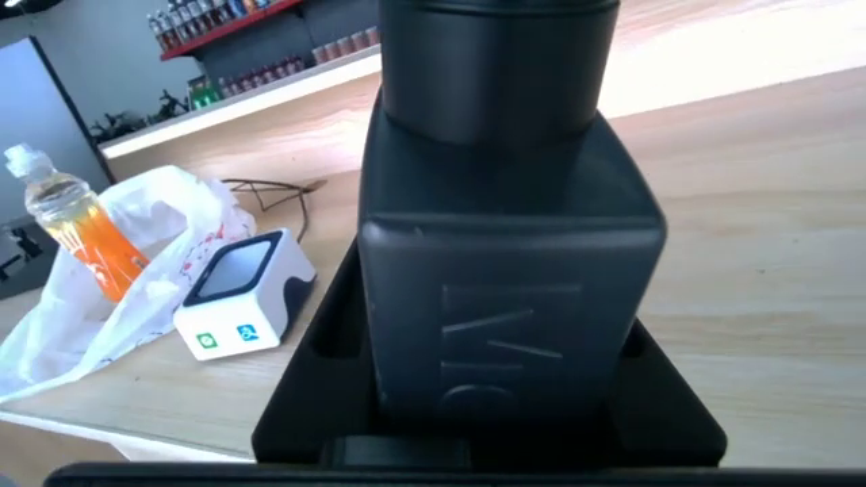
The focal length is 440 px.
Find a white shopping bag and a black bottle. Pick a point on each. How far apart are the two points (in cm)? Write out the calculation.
White shopping bag: at (176, 211), depth ≈ 68.8 cm
Black bottle: at (512, 218), depth ≈ 5.2 cm
Gap across the image ≈ 41.1 cm
Depth gap = 68.8 - 5.2 = 63.6 cm
Distance = √(gap across the image² + depth gap²) = √(41.1² + 63.6²) = 75.7 cm
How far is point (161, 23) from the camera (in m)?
1.881
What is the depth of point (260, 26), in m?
1.970
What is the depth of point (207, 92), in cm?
214.4
